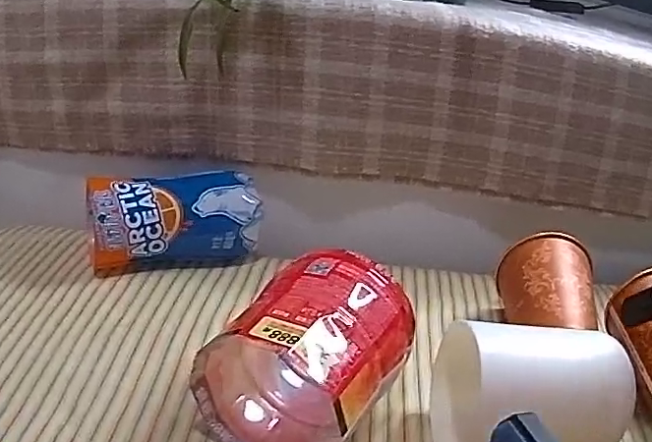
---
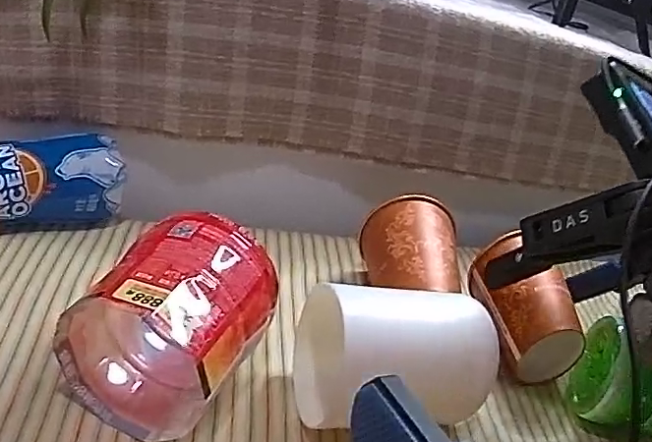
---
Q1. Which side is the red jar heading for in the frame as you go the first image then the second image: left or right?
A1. Left.

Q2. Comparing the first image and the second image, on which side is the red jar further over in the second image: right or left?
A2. Left.

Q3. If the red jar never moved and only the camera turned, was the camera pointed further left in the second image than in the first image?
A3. No.

